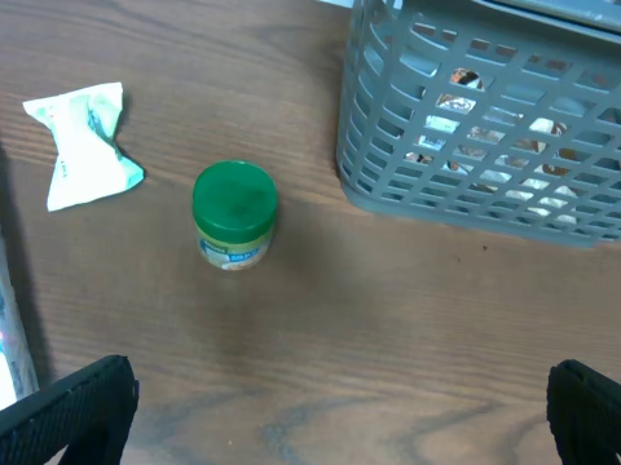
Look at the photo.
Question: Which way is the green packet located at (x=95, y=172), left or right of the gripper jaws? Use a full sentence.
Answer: The green packet located at (x=95, y=172) is positioned to the gripper's left.

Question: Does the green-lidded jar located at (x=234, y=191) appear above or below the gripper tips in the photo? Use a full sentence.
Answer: In the photo, the green-lidded jar located at (x=234, y=191) is above the gripper tips.

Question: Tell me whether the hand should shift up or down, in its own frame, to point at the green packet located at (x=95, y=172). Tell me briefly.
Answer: Move down.

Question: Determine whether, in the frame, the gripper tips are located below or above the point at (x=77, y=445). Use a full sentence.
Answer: The gripper tips appear above the point at (x=77, y=445) in the frame.

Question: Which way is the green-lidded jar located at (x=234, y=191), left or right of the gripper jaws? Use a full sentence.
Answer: The green-lidded jar located at (x=234, y=191) is positioned to the gripper's left.

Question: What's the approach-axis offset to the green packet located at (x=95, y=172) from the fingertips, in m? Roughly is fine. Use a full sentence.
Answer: Depth-wise, along the approach, the green packet located at (x=95, y=172) lies in front of the fingers by 0.28 m.

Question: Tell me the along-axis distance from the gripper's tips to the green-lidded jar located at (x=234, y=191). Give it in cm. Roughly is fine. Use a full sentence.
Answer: The axial distance from the jaws to the green-lidded jar located at (x=234, y=191) is 24 cm.

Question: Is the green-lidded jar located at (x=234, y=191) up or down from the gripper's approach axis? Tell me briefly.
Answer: Move the gripper down.

